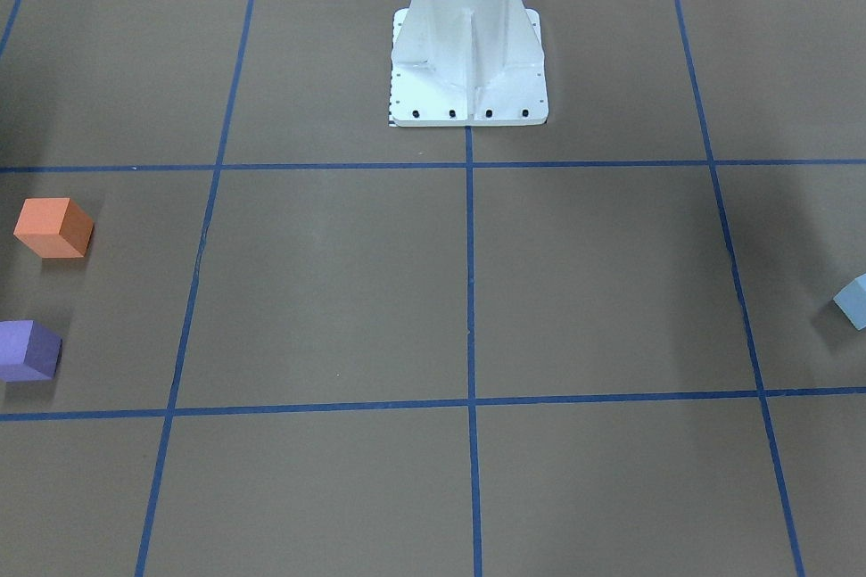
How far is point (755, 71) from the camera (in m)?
1.118
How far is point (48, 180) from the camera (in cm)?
95.1
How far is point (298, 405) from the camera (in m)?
0.822
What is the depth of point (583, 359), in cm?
87.2
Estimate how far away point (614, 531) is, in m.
0.776
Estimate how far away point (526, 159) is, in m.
1.008
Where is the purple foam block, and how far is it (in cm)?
(14, 351), 77.2 cm
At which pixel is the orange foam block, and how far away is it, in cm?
(53, 227), 84.4 cm
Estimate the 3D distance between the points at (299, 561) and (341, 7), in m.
0.951
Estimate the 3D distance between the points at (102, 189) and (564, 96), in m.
0.754
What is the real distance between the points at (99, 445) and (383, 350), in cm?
37.4
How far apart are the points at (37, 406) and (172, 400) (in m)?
0.173
